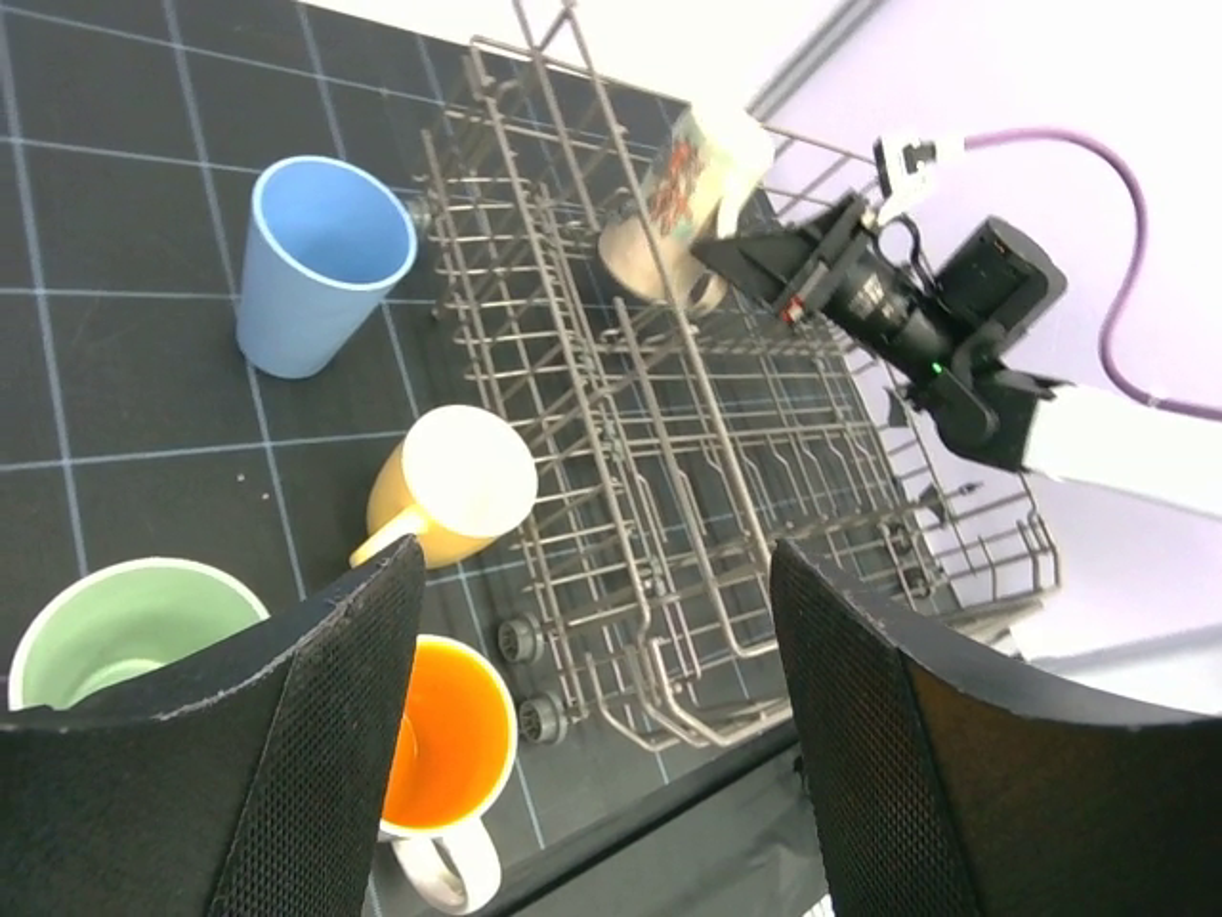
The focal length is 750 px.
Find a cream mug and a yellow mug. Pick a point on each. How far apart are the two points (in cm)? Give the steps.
Cream mug: pixel (707, 172), depth: about 54.4 cm
Yellow mug: pixel (455, 486), depth: about 41.1 cm
Offset in the image plane: about 27.2 cm
Depth offset = 54.4 - 41.1 = 13.3 cm
Distance = sqrt(offset in the image plane^2 + depth offset^2) = sqrt(27.2^2 + 13.3^2) = 30.3 cm
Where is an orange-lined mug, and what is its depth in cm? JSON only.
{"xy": [455, 749], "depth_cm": 39.2}
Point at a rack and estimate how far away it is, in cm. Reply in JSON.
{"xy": [694, 444], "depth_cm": 68.5}
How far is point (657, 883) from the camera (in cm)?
49.5
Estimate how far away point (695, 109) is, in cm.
55.0
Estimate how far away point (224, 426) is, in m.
0.457
